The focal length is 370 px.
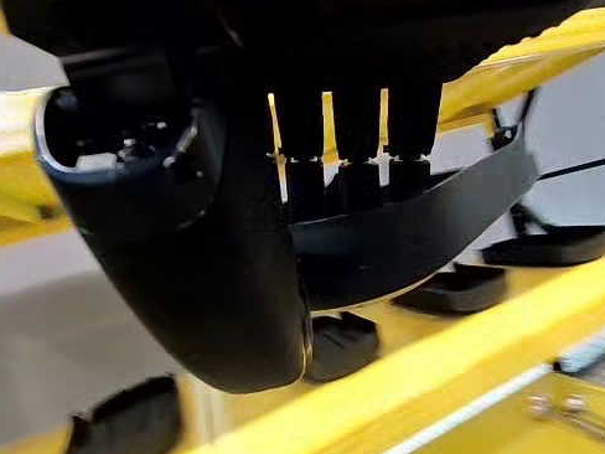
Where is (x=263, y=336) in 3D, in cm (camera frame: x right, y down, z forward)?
(-0.7, 2.1, 7.2)

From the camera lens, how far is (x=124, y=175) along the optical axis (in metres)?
0.051

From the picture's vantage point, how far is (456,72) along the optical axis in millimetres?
67

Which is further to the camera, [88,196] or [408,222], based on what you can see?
[408,222]

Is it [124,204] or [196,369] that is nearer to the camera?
[124,204]

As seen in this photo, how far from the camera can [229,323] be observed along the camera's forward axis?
6.8cm

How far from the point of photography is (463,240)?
0.110 metres

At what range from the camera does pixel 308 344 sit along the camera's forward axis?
86mm

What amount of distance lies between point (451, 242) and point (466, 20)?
0.222 ft

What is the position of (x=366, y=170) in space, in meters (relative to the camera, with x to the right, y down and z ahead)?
(0.026, -0.023, 0.148)

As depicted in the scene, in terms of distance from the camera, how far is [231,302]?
0.065 m

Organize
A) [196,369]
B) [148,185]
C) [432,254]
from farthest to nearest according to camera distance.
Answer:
[432,254] → [196,369] → [148,185]

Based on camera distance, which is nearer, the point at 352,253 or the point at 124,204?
the point at 124,204

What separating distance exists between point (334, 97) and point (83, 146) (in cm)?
9.8

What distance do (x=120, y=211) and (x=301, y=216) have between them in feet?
0.310

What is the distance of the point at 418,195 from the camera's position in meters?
0.104

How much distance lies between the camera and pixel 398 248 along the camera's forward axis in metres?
0.100

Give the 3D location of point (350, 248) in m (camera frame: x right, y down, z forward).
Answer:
(0.013, 0.006, 0.097)

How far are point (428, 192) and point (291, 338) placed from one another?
5.7 cm

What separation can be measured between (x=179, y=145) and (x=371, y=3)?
3.2 centimetres

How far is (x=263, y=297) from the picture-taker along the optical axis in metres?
0.068

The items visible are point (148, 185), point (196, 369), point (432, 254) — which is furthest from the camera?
point (432, 254)

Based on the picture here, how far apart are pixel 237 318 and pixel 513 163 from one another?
115 millimetres
